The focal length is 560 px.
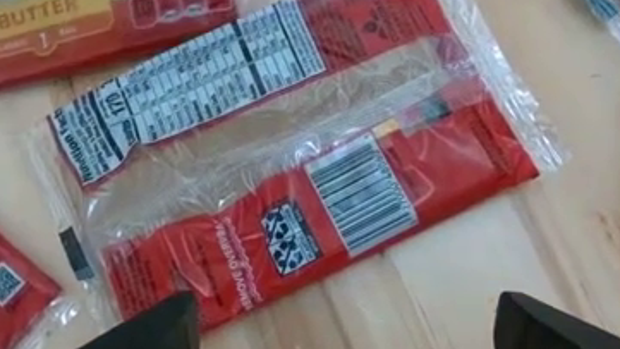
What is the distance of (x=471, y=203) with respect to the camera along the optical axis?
20.5cm

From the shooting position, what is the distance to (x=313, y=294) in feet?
0.673

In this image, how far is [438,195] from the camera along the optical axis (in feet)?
0.666

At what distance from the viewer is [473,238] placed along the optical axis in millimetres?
206

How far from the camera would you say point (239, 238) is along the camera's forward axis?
0.204m

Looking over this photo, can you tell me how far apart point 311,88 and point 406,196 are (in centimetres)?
5.6

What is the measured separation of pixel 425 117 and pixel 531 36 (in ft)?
0.180

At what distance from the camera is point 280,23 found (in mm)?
224

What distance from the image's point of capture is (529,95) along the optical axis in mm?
218

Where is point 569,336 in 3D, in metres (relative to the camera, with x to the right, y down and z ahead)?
(0.039, 0.025, 0.083)

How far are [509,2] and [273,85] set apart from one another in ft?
0.325

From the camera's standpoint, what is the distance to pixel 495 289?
0.201 meters

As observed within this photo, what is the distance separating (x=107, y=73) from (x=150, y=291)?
0.095 meters

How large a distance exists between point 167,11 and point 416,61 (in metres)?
0.104

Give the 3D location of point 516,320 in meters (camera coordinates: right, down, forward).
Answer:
(0.037, 0.026, 0.098)

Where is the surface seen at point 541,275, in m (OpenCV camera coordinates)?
(0.084, 0.037, 0.201)

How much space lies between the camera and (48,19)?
0.239 metres

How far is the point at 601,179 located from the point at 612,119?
0.024 metres
